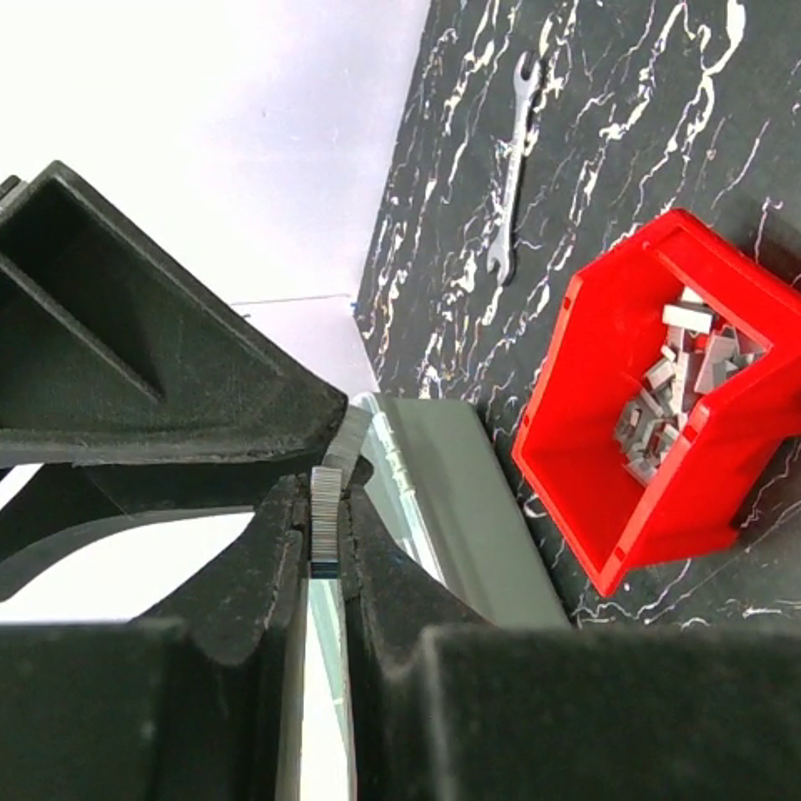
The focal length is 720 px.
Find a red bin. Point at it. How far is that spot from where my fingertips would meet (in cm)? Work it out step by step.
Where the fingertips would meet: pixel (323, 493), depth ≈ 14.9 cm
Red bin: pixel (631, 524), depth ≈ 37.5 cm
Forward = object depth − fingertip depth = 37.5 − 14.9 = 22.6 cm
Right of the fingertips ≈ 15.7 cm
Down from the fingertips ≈ 4.4 cm
Straight-line distance = √(forward² + right² + down²) = √(22.6² + 15.7² + 4.4²) = 27.9 cm
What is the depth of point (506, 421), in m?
0.653
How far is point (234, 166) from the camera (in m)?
0.853
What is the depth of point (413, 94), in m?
0.780
